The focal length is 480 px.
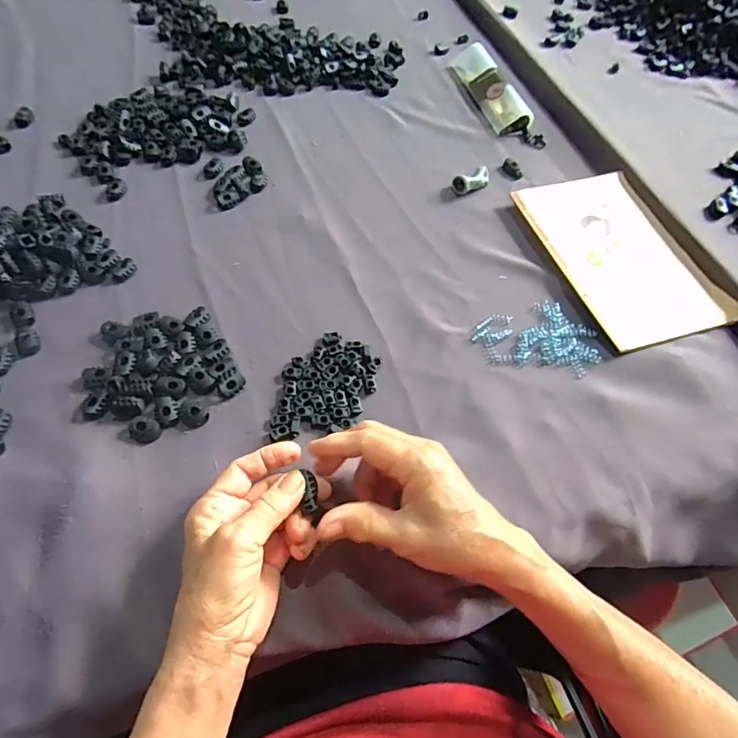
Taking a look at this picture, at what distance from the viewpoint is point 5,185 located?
0.476 m

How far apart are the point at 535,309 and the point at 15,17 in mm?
750

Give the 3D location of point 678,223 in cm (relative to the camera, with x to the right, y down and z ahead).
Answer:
(32.5, -15.3, 50.9)

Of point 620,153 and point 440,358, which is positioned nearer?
point 440,358

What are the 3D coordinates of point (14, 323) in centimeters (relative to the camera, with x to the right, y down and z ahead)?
(-28.9, -3.7, 39.5)

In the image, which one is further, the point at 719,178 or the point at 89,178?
the point at 719,178

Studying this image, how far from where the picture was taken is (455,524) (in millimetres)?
276

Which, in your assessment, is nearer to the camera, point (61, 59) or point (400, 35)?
point (61, 59)

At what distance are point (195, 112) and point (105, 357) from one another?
31.2cm

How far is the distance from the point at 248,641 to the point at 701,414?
0.387 metres

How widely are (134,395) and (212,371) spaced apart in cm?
5.9

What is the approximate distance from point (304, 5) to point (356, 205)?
1.388ft

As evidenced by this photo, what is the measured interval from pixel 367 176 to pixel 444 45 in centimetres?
31.1

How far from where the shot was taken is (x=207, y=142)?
53.0 cm

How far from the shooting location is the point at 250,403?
1.246 ft

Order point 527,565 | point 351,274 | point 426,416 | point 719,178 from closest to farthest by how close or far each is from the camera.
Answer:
point 527,565
point 426,416
point 351,274
point 719,178

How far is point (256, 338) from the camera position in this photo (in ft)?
1.346

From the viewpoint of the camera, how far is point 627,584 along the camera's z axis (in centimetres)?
70.1

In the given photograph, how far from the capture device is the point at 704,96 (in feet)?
2.125

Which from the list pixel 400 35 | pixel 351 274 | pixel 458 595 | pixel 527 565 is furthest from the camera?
pixel 400 35

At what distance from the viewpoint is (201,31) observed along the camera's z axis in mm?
625

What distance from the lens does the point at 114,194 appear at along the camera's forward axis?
47.7 cm

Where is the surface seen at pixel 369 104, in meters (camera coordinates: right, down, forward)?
(0.000, -0.331, 0.606)
